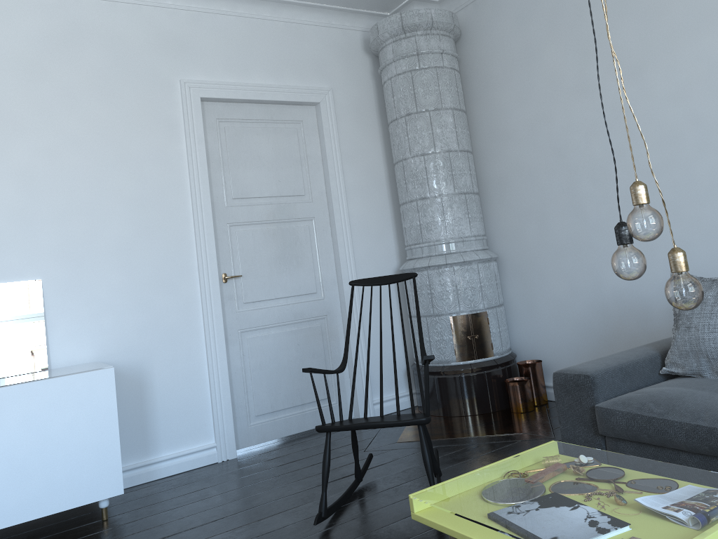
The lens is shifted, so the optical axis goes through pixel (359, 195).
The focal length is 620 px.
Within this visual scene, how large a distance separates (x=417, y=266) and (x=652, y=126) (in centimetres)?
176

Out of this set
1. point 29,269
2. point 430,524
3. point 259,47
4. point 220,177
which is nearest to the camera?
point 430,524

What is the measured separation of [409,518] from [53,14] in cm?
346

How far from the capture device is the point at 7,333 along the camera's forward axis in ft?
11.0

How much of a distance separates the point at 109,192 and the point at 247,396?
159 centimetres

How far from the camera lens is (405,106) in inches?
179

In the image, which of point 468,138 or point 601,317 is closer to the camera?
point 601,317

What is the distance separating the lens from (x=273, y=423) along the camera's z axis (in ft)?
13.5

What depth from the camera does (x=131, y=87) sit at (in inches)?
157

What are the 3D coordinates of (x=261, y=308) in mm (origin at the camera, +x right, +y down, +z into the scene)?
(-665, 771, 4231)

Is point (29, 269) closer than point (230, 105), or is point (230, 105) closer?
point (29, 269)

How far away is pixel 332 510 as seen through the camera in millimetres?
2711

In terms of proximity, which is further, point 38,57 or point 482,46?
point 482,46

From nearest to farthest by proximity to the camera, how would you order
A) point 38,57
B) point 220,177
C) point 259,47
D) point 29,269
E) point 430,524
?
1. point 430,524
2. point 29,269
3. point 38,57
4. point 220,177
5. point 259,47

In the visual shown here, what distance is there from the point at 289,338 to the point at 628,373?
2.29 m

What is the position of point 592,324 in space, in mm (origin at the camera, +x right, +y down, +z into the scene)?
(1503, 827, 3969)

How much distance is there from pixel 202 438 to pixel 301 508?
3.92 ft

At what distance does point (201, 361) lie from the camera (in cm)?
390

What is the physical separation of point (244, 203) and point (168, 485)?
1.80 m

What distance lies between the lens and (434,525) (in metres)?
1.64

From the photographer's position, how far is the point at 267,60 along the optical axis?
4535mm

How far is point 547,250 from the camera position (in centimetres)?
425

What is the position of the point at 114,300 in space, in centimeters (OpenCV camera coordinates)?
(-146, 63, 369)
